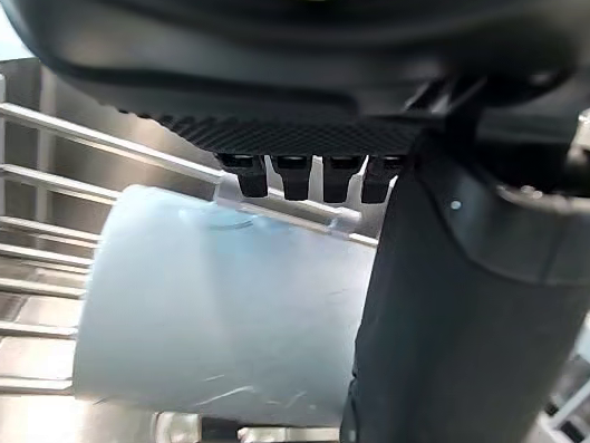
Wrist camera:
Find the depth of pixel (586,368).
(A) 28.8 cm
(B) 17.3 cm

B

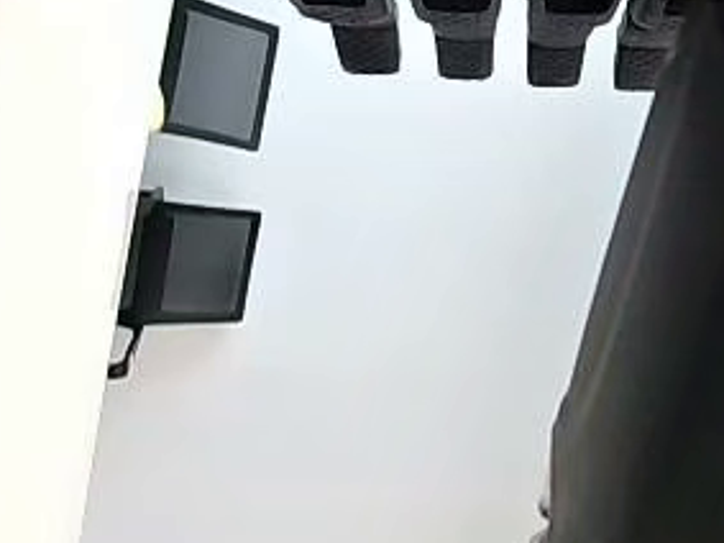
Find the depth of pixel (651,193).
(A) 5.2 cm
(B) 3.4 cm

A

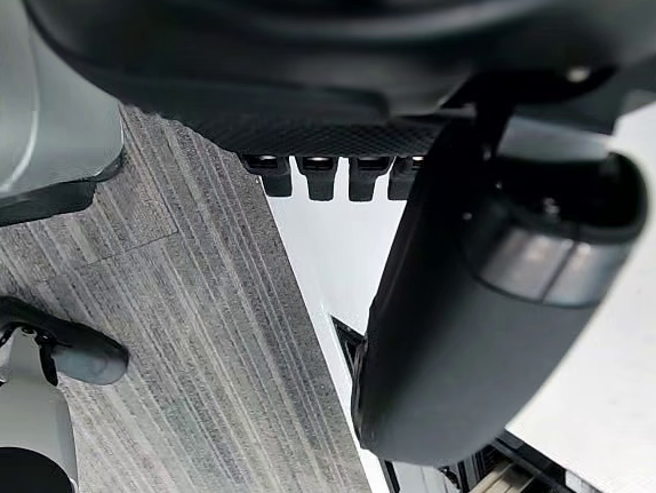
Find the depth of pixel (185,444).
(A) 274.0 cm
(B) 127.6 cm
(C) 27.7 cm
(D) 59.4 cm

D

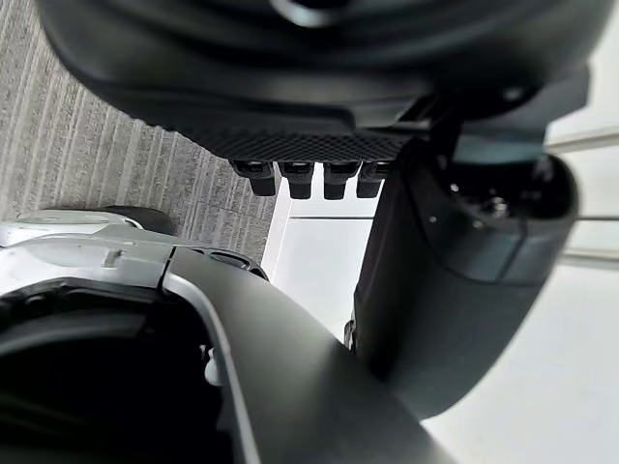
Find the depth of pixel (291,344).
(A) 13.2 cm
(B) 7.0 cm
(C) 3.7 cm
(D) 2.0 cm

B

